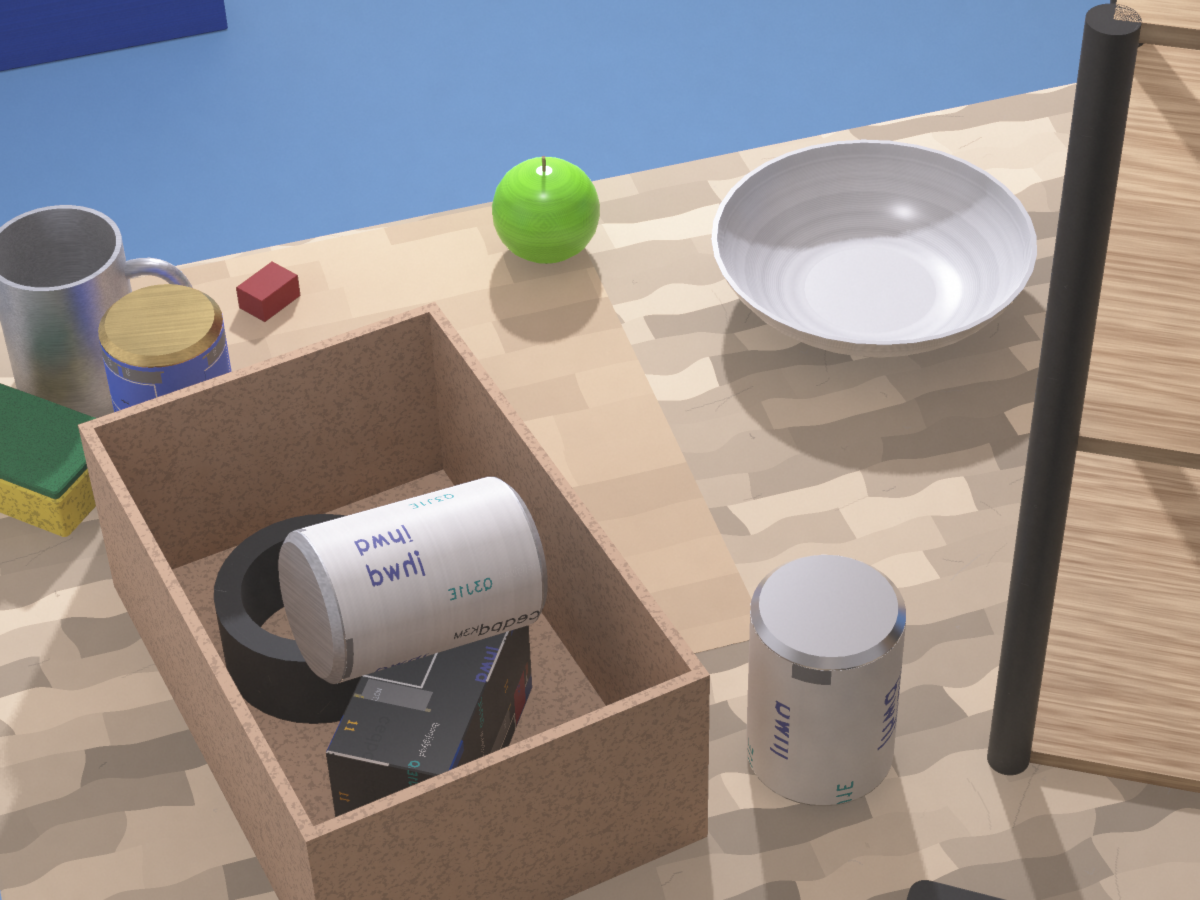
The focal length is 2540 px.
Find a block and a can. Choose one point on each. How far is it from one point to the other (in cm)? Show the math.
Block: at (268, 291), depth ≈ 152.3 cm
Can: at (412, 578), depth ≈ 116.6 cm
Gap in the image plane ≈ 19.1 cm
Depth gap = 152.3 - 116.6 = 35.7 cm
Total distance = √(gap in the image plane² + depth gap²) = √(19.1² + 35.7²) = 40.5 cm
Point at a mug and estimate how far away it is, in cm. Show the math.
Pixel: (68, 313)
Edges: (16, 384), (116, 225)
Span in the image = √((116 - 16)² + (384 - 225)²) = 188 px
Real span ≈ 11.0 cm
Distance = focal length · real span / span in the image = 2540 · 11.0 / 188 = 148.6 cm
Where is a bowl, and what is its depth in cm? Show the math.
Pixel: (874, 246)
Edges: (713, 249), (1036, 249)
Span in the image = 1036 - 713 = 323 px
Real span ≈ 19.1 cm
Distance = focal length · real span / span in the image = 2540 · 19.1 / 323 = 150.2 cm
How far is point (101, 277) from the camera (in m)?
1.410
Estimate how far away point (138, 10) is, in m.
3.012
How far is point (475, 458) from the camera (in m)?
1.363
